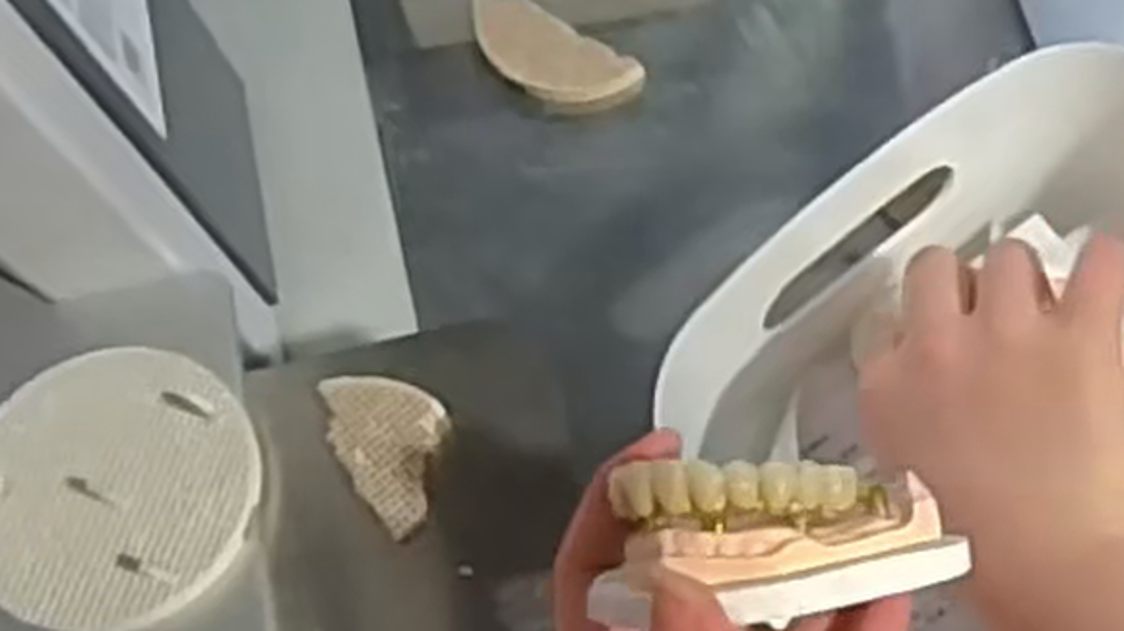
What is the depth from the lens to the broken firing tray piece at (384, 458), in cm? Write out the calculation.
Opposite edges: (326, 378), (413, 536)
True size across the line of sight ≈ 5.1 cm
Apparent size = √((413 - 326)² + (536 - 378)²) = 180 px
Focal length ≈ 1450 px
Depth = focal length · true size / apparent size = 1450 · 5.1 / 180 = 41.1 cm
